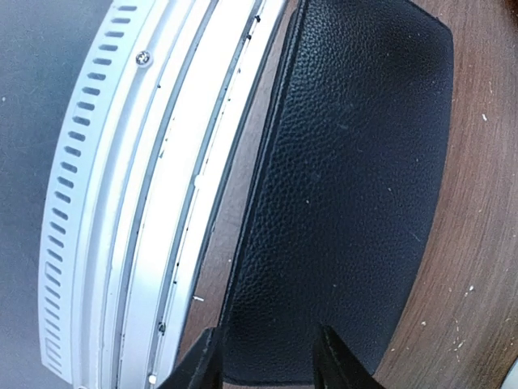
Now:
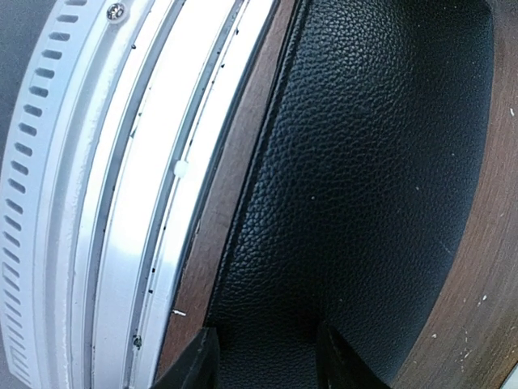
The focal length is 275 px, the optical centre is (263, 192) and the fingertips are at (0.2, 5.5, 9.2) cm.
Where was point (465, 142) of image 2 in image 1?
[427, 149]
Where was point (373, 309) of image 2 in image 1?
[360, 291]
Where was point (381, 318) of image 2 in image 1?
[367, 299]
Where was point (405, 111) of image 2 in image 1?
[377, 127]
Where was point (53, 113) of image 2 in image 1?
[94, 140]
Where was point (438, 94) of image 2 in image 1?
[403, 111]
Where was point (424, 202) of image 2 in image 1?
[395, 200]
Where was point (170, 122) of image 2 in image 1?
[190, 145]
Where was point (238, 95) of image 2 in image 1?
[242, 122]
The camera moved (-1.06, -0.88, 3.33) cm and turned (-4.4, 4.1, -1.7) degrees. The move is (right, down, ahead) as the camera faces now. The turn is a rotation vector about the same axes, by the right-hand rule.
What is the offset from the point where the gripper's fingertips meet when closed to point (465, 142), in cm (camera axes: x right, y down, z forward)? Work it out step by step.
Same point in image 1: (427, 149)
Lens distortion: too large to triangulate
Depth ≈ 9.1 cm
Right of the camera ≈ 8.4 cm
Down from the camera ≈ -2.1 cm
From the fingertips = (right, down, depth) - fingertips = (8.4, -2.1, 9.1) - (0.2, 5.5, 9.2) = (8.2, -7.6, -0.1) cm
Is that point where the fingertips would close? no
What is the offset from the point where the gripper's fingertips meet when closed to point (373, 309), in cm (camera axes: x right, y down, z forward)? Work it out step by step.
Same point in image 1: (360, 291)
Lens distortion: too large to triangulate
Depth ≈ 9.4 cm
Right of the camera ≈ 4.3 cm
Down from the camera ≈ 4.5 cm
From the fingertips = (right, down, depth) - fingertips = (4.3, 4.5, 9.4) - (0.2, 5.5, 9.2) = (4.1, -1.0, 0.2) cm
Is that point where the fingertips would close? maybe
